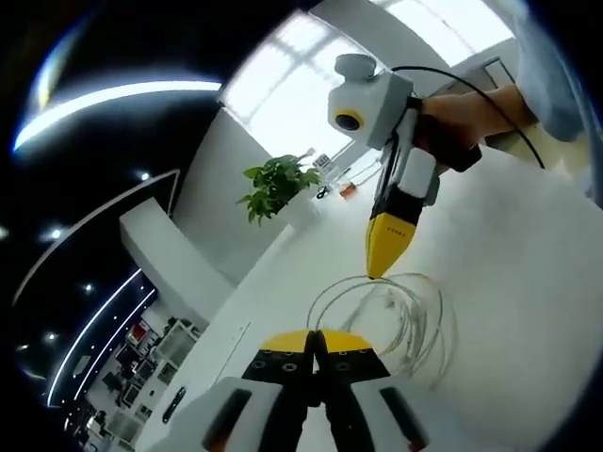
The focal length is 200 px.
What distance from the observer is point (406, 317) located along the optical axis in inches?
5.25

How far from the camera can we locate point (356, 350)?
0.272 ft

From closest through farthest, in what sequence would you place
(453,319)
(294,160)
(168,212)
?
1. (453,319)
2. (294,160)
3. (168,212)

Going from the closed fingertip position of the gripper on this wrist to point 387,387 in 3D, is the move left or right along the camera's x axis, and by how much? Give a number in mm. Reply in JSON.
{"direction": "right", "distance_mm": 31}

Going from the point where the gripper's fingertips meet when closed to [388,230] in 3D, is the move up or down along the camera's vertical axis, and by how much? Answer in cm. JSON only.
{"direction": "up", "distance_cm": 5.6}

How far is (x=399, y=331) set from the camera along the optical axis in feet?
0.421

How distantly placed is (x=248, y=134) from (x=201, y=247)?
7.131 feet

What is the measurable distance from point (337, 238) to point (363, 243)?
0.109m

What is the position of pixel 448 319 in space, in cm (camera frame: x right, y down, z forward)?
(9.3, 5.5, 10.2)

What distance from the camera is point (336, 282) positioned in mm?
265

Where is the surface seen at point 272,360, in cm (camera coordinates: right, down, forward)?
(-1.7, 5.5, 7.6)

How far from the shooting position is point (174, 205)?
292.5 cm

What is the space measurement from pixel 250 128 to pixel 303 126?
67.9 cm

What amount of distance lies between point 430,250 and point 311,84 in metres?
2.206

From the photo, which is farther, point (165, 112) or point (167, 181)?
point (167, 181)

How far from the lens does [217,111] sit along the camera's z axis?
198.3 cm

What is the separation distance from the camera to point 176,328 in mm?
1453

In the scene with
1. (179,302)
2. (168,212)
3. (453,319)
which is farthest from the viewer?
(168,212)

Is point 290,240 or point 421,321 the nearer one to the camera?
point 421,321

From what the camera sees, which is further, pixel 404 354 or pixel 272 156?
pixel 272 156

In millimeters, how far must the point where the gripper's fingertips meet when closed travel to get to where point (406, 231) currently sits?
89

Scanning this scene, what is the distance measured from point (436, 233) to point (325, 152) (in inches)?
80.90

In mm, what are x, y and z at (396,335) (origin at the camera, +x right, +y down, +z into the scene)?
(65, 74, 127)

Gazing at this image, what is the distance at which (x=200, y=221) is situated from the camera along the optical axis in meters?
2.890

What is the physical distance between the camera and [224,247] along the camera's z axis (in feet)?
9.809

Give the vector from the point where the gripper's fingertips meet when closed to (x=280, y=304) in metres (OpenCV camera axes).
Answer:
(-0.054, 0.075, 0.229)

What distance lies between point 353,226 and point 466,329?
1.037ft
